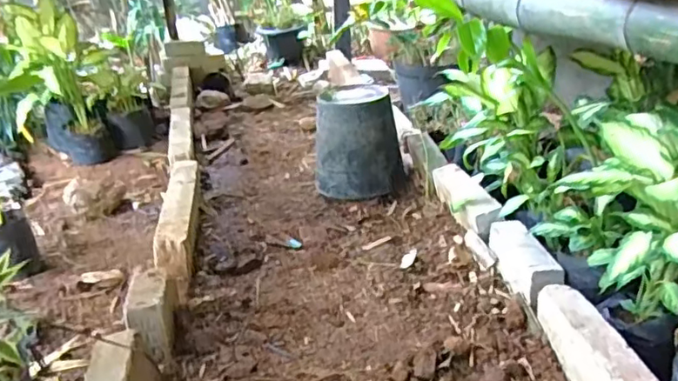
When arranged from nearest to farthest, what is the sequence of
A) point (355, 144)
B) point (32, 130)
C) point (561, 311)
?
point (561, 311) → point (355, 144) → point (32, 130)

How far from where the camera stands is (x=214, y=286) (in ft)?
4.88

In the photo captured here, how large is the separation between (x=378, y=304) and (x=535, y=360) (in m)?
0.41

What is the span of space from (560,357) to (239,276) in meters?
0.83

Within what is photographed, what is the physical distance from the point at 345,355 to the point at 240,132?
161.5 cm

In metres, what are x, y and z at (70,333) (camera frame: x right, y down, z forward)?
(-0.616, 0.332, 1.353)

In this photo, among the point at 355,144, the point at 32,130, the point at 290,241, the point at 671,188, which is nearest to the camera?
the point at 671,188

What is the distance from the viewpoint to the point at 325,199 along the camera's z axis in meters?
2.00

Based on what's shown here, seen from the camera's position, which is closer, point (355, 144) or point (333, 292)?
point (333, 292)

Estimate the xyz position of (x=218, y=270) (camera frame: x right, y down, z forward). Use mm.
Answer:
(-322, 217, 1551)

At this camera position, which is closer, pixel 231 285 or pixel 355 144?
pixel 231 285

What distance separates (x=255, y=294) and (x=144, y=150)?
4.525 ft

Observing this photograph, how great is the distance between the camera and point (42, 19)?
236.3 centimetres

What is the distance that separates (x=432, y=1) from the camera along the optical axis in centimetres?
107.3

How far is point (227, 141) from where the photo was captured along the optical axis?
99.82 inches

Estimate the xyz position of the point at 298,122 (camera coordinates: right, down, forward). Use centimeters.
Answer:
(-19.1, -32.2, 275.2)

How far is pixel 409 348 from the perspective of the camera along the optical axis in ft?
4.00

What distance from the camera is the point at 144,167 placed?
2425 mm

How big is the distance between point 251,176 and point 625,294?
1.43m

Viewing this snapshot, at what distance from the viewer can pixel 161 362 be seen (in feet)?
3.90

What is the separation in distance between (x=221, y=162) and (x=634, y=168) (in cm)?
169.0

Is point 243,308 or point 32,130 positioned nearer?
point 243,308

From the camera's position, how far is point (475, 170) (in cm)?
170.5
